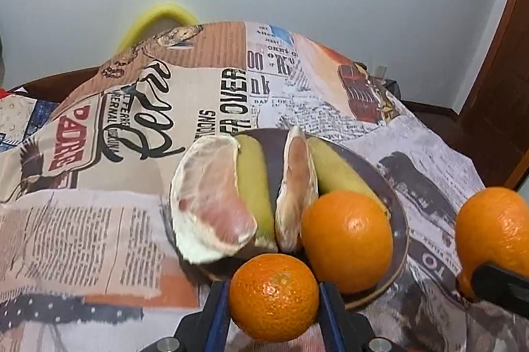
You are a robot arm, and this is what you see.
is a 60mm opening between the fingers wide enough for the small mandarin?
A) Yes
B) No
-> A
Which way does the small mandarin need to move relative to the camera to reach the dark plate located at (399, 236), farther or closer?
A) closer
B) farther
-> B
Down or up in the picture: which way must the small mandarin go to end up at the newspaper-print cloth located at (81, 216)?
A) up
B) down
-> A
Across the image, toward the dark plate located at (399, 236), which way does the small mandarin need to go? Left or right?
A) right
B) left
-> A
